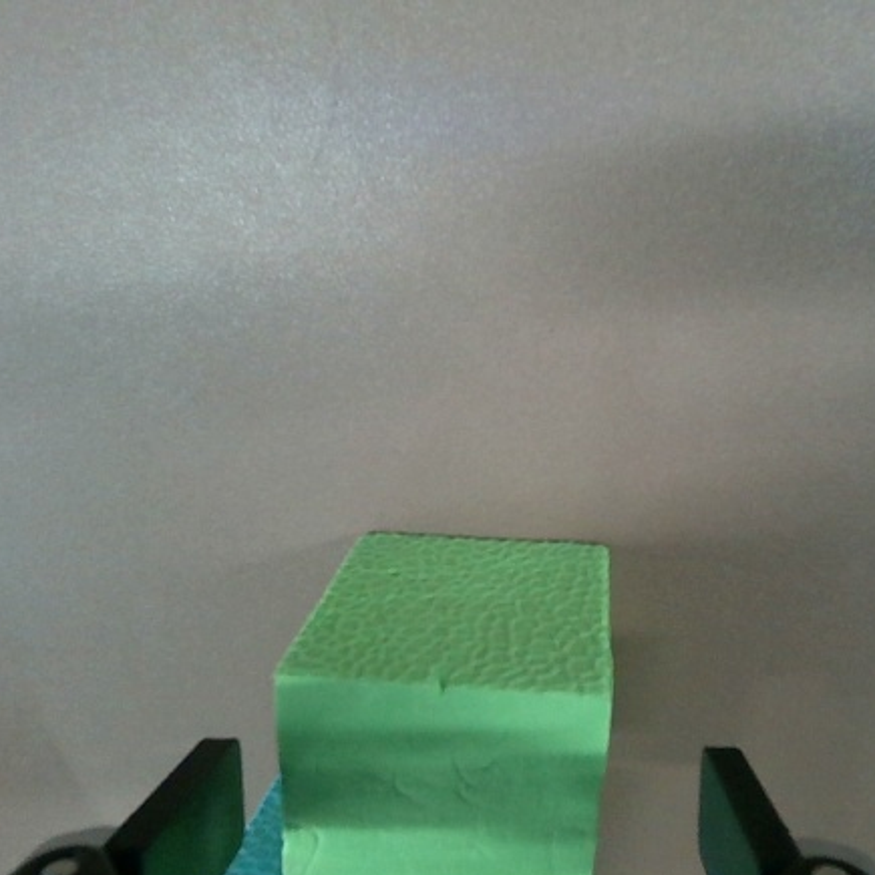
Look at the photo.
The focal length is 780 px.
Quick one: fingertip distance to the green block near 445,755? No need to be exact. From the end effector fingertips to the green block near 445,755 it is 0.03 metres.
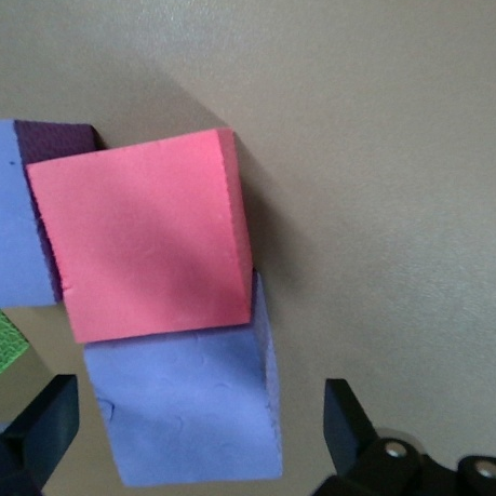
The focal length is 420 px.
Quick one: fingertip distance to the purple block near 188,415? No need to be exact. From the end effector fingertips to the purple block near 188,415 it is 0.02 metres.
